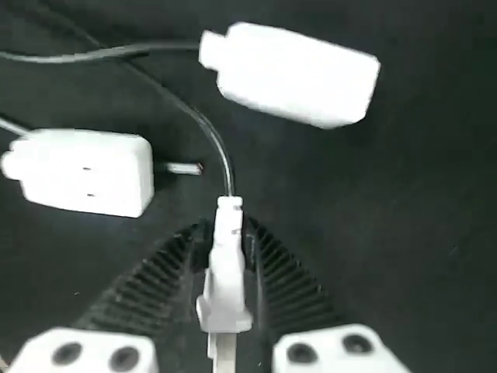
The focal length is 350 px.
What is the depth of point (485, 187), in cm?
16.2
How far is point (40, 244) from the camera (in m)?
0.18
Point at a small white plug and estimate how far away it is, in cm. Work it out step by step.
Location: (78, 170)
Endpoints: (74, 209), (82, 130)
Size in pixels = sqrt((82 - 74)^2 + (209 - 130)^2) = 79 px
Physical size: about 3.4 cm
Distance from the camera = focal length * physical size / size in pixels = 350 * 3.4 / 79 = 15.1 cm
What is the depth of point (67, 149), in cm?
14.0
